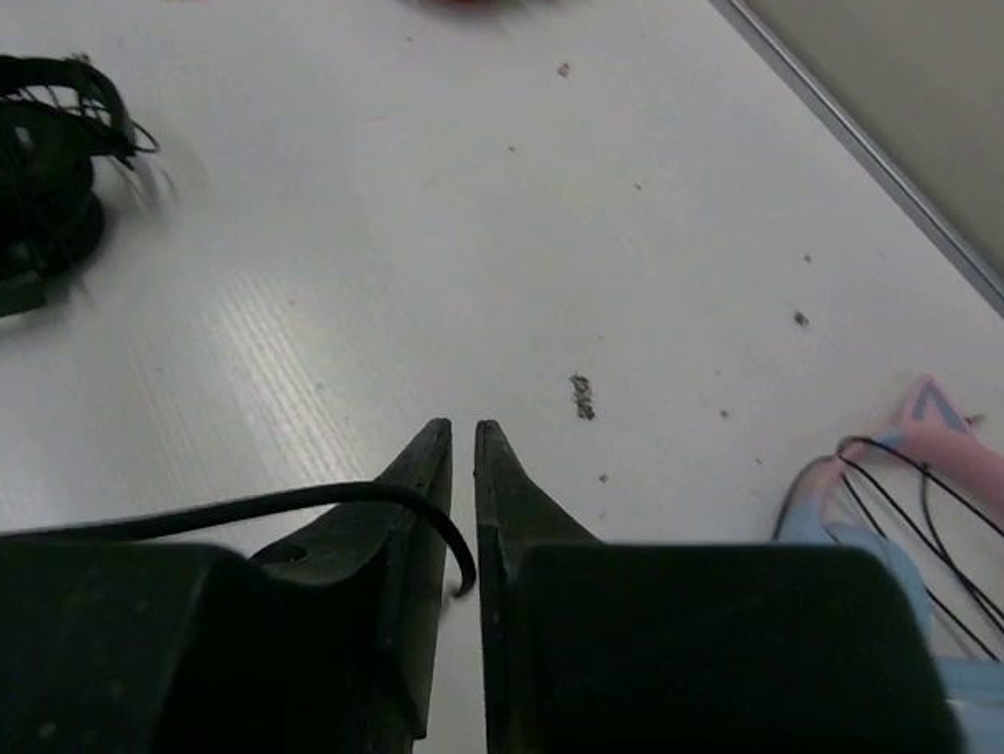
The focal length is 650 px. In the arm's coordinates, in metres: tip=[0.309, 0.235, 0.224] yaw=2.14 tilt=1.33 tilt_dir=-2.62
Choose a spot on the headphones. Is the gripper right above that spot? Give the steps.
Headphones: at (17, 151)
Spot straight below the gripper: (413, 563)
Error right in the image ≈ -0.214 m
Error up in the image ≈ 0.185 m
Image right, in the arm's axes = (cos(yaw), sin(yaw)) = (cos(2.14), sin(2.14)) = (-0.539, 0.842)
Image up, in the arm's axes = (-sin(yaw), cos(yaw)) = (-0.842, -0.539)
Move = error right * image right + error up * image up = -0.214 * (-0.539, 0.842) + 0.185 * (-0.842, -0.539) = (-0.040, -0.280) m
Target = tip + move = (0.309, 0.235) + (-0.040, -0.280) = (0.269, -0.045) m
Length of the move = sqrt((-0.040)^2 + (-0.280)^2) = 0.283 m
Lined up (within 0.02 m)? 0.283 >= 0.02, so no
